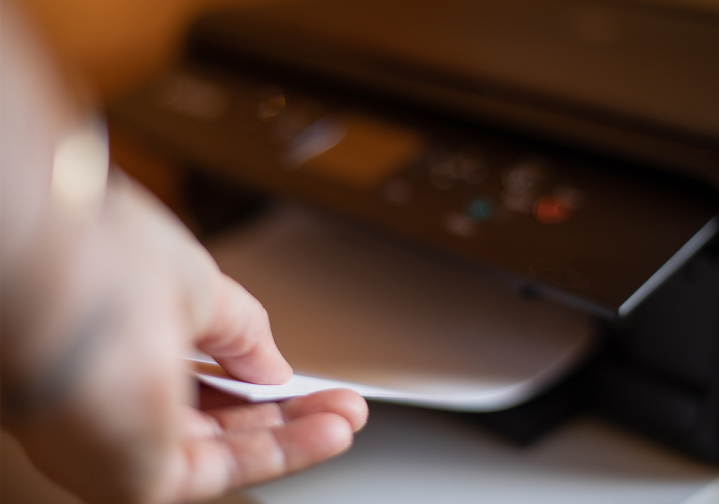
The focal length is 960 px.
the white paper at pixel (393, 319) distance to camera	457mm
